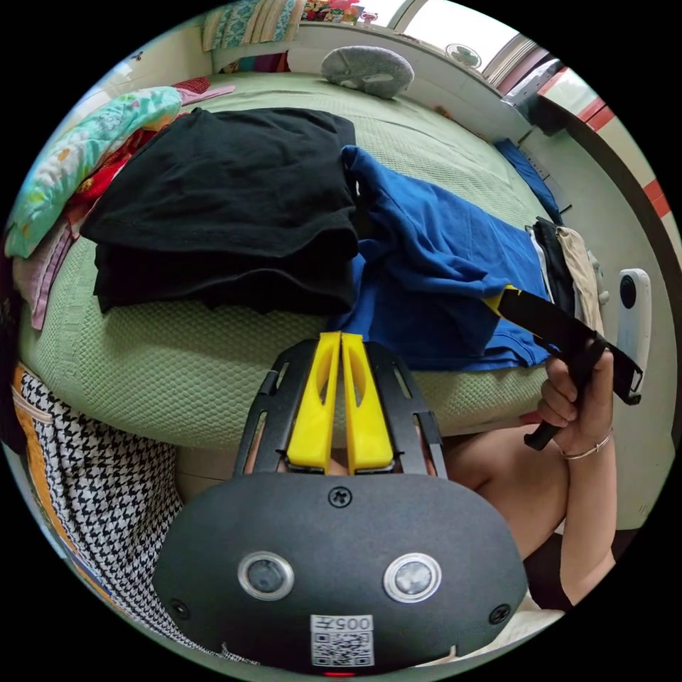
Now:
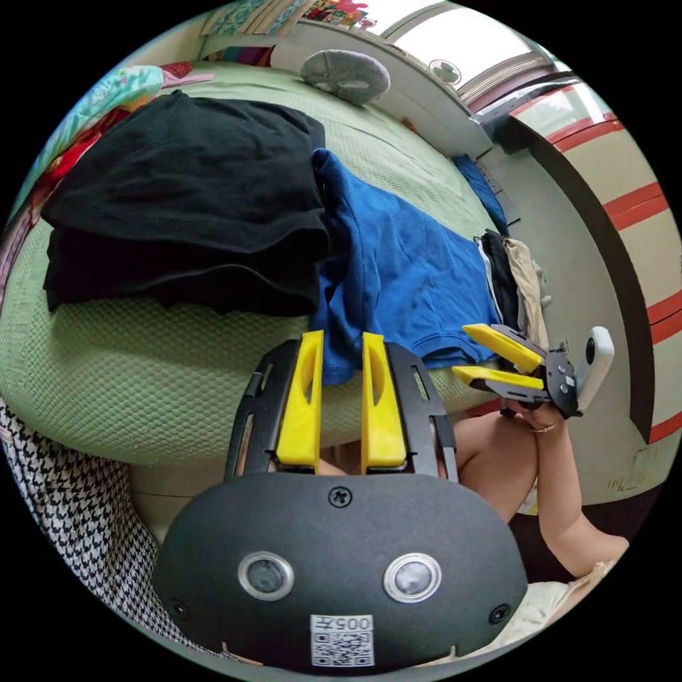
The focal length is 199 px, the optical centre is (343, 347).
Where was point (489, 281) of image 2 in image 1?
[543, 274]
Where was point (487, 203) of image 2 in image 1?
[537, 189]
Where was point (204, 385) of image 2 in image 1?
[244, 378]
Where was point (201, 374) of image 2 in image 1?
[242, 368]
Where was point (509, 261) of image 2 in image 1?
[563, 252]
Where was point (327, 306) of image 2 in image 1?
[363, 304]
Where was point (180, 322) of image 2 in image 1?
[224, 322]
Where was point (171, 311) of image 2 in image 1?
[216, 312]
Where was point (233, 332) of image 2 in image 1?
[273, 330]
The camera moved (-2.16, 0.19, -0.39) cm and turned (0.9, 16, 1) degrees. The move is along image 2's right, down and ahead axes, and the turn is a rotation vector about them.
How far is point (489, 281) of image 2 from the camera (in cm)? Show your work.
Match in image 1: (543, 274)
Lens distortion: too large to triangulate
Depth by eye ≈ 55.3 cm
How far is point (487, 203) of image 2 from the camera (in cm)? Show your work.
Match in image 1: (537, 189)
Lens distortion: too large to triangulate
Depth by eye ≈ 112.4 cm
